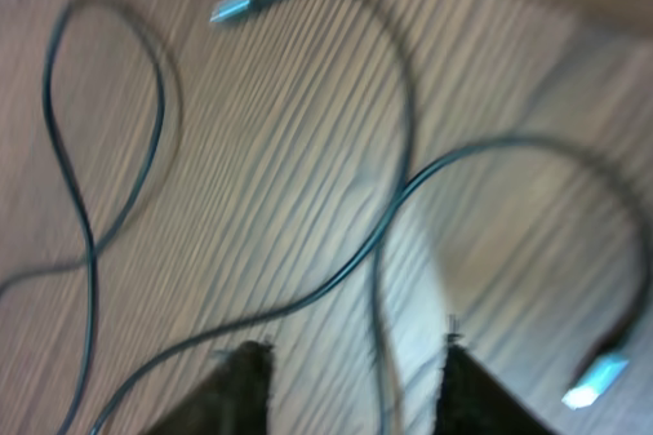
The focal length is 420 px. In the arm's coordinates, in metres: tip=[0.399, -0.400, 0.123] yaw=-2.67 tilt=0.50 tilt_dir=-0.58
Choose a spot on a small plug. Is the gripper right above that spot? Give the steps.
Small plug: at (609, 365)
Going straight down, the gripper lands at: (424, 280)
Error right in the picture ≈ 0.085 m
Error up in the picture ≈ -0.034 m
Picture right, in the arm's axes = (cos(yaw), sin(yaw)) = (cos(-2.67), sin(-2.67)) = (-0.891, -0.454)
Picture up, in the arm's axes = (-sin(yaw), cos(yaw)) = (0.454, -0.891)
Move = error right × picture right + error up × picture up = 0.085 × (-0.891, -0.454) + (-0.034) × (0.454, -0.891) = (-0.091, -0.008) m
New position = tip + move = (0.399, -0.400) + (-0.091, -0.008) = (0.308, -0.408) m
Distance to move = √((-0.091)² + (-0.008)²) = 0.091 m
Lined up (within 0.02 m)? 0.091 ≥ 0.02, so no
